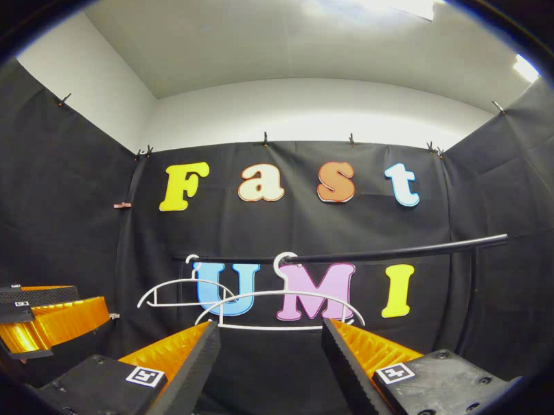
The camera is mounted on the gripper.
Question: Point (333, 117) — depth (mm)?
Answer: roughly 1569 millimetres

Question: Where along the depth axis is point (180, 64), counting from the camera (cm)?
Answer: roughly 152.3 centimetres

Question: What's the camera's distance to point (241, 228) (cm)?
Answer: roughly 97.4 centimetres

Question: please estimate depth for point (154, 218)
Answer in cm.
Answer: roughly 100.8 centimetres

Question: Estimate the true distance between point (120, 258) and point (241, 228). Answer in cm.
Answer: roughly 68.2 centimetres

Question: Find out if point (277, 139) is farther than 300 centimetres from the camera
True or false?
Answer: false

